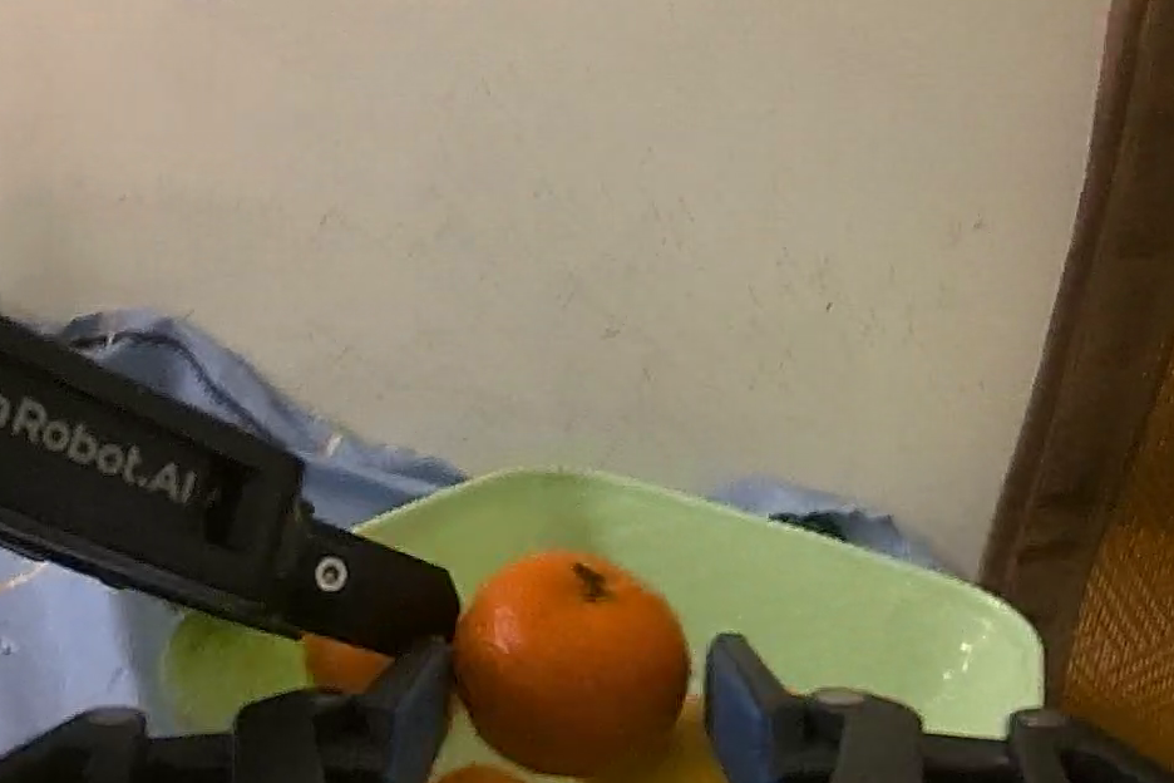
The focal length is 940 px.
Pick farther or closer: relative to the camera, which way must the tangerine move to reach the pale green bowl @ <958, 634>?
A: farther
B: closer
A
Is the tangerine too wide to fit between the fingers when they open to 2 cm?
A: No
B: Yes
B
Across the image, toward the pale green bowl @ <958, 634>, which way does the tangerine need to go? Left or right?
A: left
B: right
B
